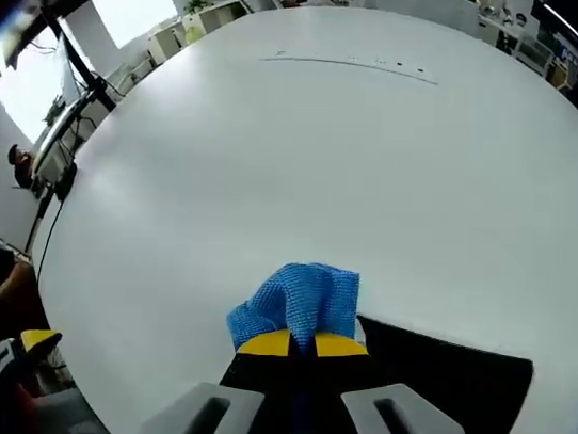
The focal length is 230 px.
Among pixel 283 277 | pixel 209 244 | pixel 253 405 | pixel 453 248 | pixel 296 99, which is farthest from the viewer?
pixel 296 99

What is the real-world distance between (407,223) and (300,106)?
0.178 metres

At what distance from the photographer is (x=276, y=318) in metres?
0.111

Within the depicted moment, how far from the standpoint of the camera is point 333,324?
0.106m

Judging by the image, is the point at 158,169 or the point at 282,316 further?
the point at 158,169

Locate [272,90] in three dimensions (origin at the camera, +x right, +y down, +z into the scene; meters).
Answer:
(-0.023, -0.174, 0.271)

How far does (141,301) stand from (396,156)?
27.0 centimetres

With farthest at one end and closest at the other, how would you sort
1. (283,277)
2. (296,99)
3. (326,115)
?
(296,99) → (326,115) → (283,277)

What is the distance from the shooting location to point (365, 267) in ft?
0.478

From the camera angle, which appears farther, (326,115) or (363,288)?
(326,115)

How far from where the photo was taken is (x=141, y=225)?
20.2 centimetres

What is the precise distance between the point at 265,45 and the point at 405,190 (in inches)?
17.44

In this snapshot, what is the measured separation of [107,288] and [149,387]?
0.117 metres

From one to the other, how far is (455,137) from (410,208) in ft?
0.410

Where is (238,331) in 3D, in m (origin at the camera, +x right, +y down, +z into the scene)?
(-0.030, 0.066, 0.115)

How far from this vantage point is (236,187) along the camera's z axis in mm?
199

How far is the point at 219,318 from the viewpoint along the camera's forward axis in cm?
14.6

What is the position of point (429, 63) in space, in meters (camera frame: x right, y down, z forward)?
(0.249, -0.283, 0.274)

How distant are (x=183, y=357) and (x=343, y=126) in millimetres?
256

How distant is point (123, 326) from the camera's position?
15.3 cm

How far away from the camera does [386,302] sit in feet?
0.430

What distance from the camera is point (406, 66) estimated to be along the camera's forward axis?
0.268 meters

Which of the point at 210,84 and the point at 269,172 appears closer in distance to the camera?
the point at 269,172
